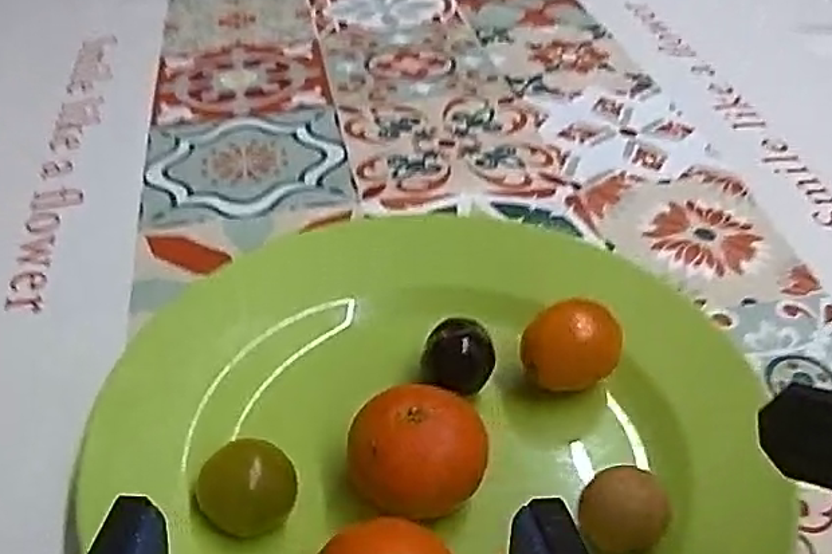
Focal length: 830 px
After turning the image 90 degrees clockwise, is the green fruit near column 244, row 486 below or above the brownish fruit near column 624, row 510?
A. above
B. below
A
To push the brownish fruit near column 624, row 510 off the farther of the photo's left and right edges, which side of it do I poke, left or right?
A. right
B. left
A
